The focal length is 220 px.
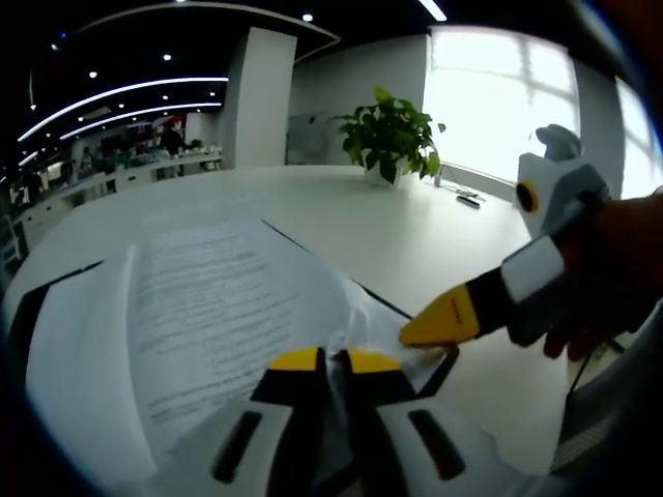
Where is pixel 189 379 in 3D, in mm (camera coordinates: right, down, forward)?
(-80, 72, 84)

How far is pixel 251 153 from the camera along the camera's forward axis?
8.016ft

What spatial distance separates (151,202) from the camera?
40.0 cm

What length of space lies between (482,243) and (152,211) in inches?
26.36

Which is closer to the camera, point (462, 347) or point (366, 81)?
point (462, 347)

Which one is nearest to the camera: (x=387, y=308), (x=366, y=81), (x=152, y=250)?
(x=387, y=308)

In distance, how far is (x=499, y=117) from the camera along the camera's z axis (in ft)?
4.538

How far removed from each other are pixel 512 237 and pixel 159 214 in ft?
2.633

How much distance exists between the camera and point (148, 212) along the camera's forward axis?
33.4cm

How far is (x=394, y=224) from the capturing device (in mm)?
373

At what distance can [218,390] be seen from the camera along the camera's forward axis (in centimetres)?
8.3

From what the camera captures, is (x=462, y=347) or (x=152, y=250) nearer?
(x=462, y=347)

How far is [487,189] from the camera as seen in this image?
1.727 m

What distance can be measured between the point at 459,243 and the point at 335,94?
10.784 ft

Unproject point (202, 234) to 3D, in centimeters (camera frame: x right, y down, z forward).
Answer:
(-16.8, -1.7, 24.3)

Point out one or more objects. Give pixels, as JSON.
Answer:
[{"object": "bright window", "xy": [497, 98]}]

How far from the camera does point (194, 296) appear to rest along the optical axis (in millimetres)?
144

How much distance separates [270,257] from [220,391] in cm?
14.7
